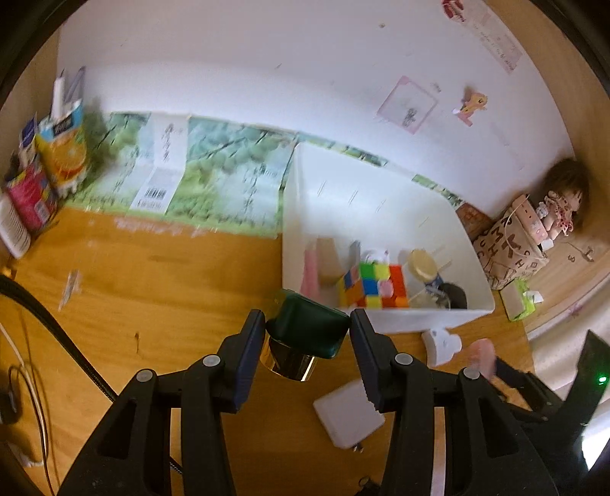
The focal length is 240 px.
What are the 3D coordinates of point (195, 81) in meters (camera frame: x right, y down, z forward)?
(-0.137, -0.217, 0.207)

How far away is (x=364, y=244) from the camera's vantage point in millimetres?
355

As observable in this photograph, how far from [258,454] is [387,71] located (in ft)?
1.460

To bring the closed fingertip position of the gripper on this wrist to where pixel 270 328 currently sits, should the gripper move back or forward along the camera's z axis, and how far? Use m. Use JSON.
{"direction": "back", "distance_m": 0.024}

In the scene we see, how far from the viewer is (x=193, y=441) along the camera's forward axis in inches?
1.51

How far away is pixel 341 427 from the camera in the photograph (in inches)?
6.65

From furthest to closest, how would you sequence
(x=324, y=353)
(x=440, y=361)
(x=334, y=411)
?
(x=440, y=361)
(x=334, y=411)
(x=324, y=353)

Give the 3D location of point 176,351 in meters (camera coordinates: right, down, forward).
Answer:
(-0.123, 0.092, 0.185)

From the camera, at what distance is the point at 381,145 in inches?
12.28

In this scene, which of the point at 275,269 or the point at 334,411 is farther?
the point at 275,269

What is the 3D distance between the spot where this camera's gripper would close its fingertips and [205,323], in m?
0.133

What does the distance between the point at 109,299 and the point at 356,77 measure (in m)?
0.385

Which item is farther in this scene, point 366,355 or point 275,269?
point 275,269

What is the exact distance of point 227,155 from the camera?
30.9 centimetres

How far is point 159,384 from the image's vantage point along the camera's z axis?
0.060 m

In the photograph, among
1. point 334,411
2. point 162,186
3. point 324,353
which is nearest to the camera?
point 324,353

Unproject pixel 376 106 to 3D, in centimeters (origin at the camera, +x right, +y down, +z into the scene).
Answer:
(9.6, -20.1, 25.9)

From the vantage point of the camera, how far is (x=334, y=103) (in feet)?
0.841

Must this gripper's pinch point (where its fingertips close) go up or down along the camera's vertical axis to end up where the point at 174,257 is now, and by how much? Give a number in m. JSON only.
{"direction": "up", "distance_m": 0.032}

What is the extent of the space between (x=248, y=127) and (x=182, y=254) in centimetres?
18.3

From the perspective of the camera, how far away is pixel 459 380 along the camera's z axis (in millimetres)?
59

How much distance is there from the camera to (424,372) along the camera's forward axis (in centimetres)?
6.3

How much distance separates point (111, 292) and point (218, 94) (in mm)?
266

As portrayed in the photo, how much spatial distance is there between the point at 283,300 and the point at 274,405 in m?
0.147

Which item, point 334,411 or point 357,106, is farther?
point 357,106

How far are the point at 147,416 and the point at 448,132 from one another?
0.433 meters

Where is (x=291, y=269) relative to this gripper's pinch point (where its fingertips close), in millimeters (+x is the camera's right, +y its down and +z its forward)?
(-14, -21, 96)
